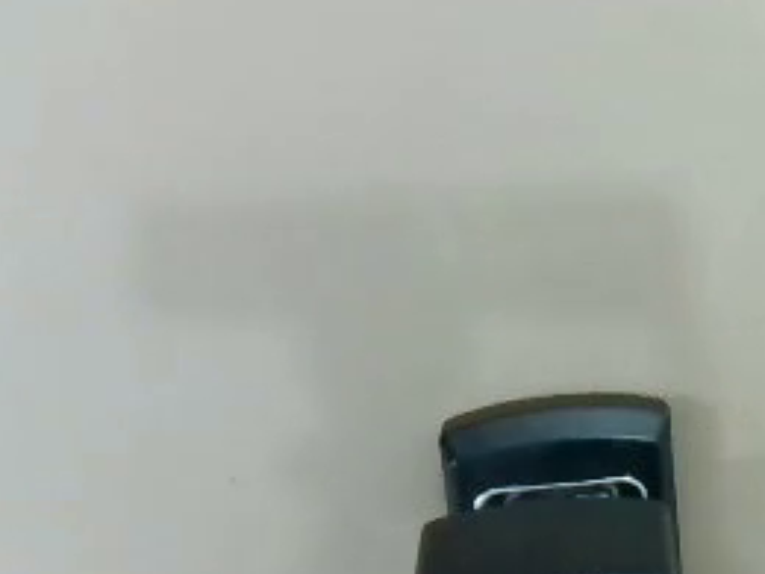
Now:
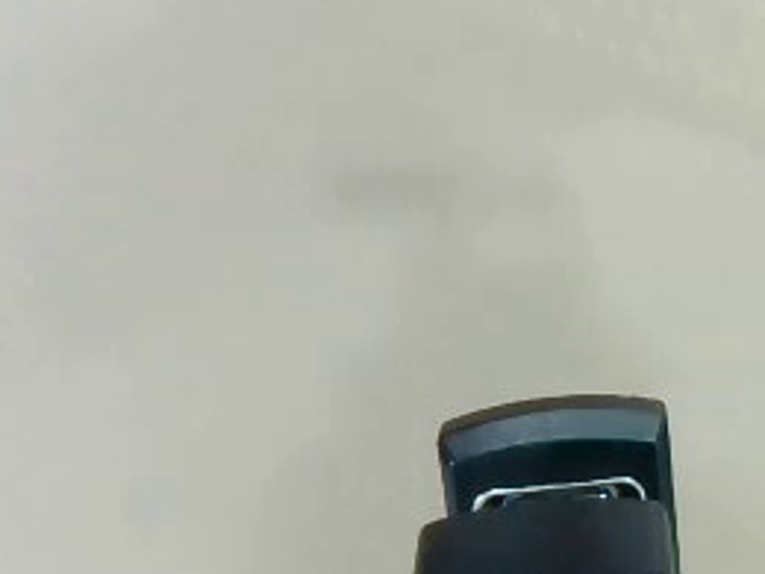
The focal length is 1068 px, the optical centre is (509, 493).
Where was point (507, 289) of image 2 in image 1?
[595, 35]
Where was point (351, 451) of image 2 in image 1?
[320, 555]
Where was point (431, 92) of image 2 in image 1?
out of view
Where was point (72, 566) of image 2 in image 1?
out of view
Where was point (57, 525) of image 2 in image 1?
out of view
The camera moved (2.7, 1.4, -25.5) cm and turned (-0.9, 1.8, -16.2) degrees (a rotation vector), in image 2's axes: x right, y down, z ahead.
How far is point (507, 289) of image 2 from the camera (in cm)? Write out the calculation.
Same point in image 1: (595, 35)
Lens distortion: too large to triangulate
Depth by eye ~ 39.8 cm
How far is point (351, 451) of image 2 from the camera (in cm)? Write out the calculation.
Same point in image 1: (320, 555)
Lens distortion: small
Corrected for the turn = (320, 555) rotated by (0.9, -1.8, 16.2) degrees = (278, 479)
Parallax in x = 278 - 351 = -73 px
Pixels from centre = 278 - 509 = -231 px
Depth = (focal length * move right - pixels from centre * move ahead) / parallax = (1068 * 2.7 - (-231) * (-25.5)) / (-73) = (2883.6 - 5890.5) / (-73) = -3006.9 / (-73) = 41.2 cm
